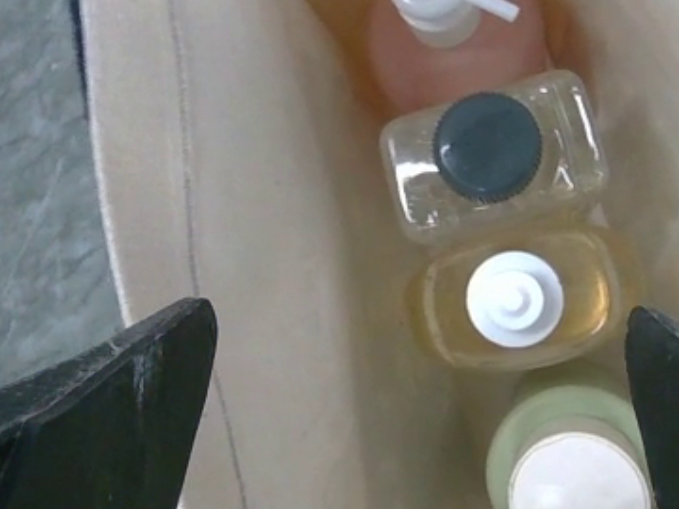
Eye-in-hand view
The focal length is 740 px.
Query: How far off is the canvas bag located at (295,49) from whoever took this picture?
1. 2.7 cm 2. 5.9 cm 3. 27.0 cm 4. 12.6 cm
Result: 3.
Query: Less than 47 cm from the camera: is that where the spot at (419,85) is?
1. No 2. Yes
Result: 2.
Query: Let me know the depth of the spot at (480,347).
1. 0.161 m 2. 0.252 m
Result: 2.
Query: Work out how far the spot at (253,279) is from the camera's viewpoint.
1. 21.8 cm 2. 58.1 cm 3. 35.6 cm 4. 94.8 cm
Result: 1.
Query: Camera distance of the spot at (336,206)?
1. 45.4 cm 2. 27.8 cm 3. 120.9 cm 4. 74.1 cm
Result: 2.
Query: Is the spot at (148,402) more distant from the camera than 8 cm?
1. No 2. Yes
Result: 2.
